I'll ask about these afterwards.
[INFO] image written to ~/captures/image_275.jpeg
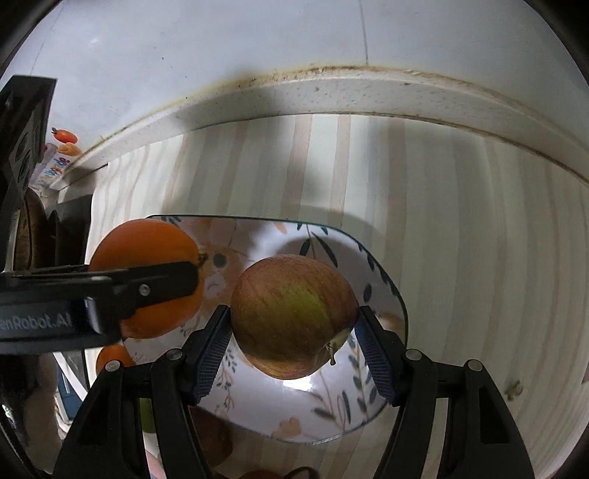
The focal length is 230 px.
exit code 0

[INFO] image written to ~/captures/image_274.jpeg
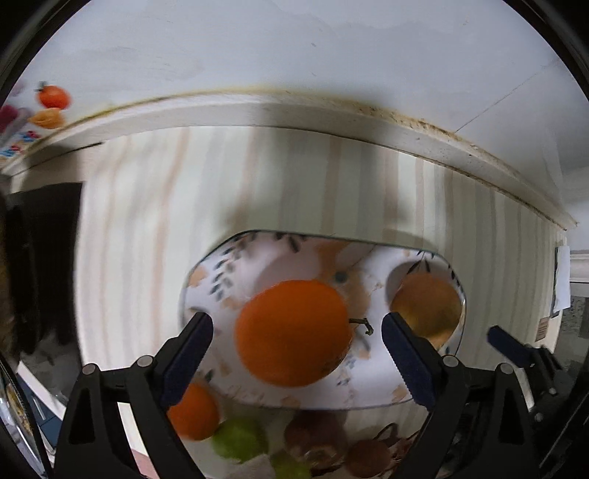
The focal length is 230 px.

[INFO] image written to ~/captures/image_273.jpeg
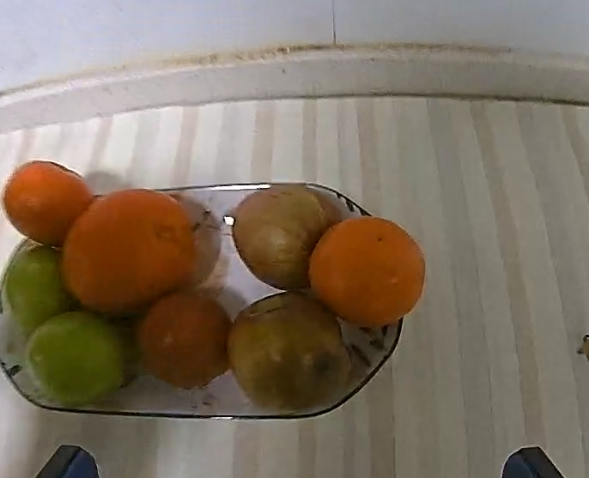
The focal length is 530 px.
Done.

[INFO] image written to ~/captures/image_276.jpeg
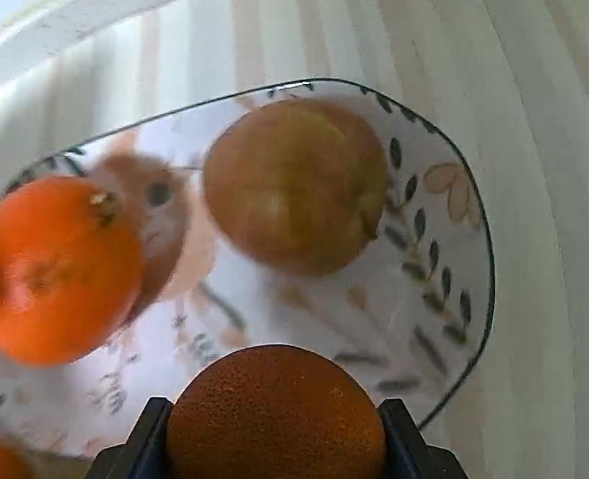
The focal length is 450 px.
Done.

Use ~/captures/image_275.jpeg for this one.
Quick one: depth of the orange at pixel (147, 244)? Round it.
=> 13cm
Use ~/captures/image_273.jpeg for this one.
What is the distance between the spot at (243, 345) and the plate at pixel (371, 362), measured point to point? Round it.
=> 8cm
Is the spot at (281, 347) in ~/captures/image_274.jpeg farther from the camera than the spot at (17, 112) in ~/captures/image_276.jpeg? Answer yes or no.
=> no
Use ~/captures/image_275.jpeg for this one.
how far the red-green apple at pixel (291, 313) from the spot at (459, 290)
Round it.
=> 13cm
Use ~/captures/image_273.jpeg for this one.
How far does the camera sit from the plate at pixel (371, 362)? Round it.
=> 29cm
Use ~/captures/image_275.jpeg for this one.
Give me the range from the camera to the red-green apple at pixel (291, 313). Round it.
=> 9cm
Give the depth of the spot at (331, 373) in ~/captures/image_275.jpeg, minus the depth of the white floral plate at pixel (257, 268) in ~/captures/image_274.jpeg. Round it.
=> -3cm
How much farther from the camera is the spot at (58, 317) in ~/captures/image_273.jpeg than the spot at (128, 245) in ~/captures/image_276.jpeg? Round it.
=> 13cm
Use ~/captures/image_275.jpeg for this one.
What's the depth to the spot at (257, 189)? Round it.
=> 19cm
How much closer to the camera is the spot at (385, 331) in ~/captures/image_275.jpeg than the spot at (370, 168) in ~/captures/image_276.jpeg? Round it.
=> 6cm
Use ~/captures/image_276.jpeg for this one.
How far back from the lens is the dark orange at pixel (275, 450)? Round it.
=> 8cm
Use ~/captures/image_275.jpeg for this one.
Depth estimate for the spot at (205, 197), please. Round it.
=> 20cm
